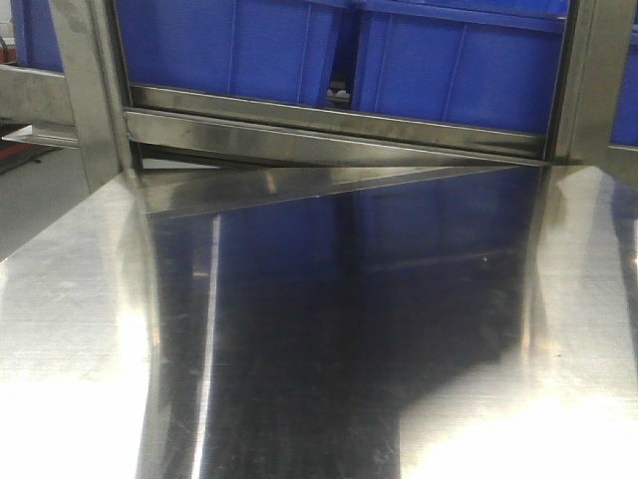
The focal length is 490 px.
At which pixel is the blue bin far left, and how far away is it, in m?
(37, 42), 0.704 m
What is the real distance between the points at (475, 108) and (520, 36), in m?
0.107
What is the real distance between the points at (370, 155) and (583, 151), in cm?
27.9
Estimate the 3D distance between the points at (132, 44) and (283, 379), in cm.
59.9
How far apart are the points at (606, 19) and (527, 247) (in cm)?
31.5
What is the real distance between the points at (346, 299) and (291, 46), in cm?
45.7
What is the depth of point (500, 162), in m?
0.694
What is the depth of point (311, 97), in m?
0.711
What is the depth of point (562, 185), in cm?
66.1
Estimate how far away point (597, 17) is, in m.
0.584
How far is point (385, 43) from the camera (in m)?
0.673
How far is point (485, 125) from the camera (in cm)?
71.8
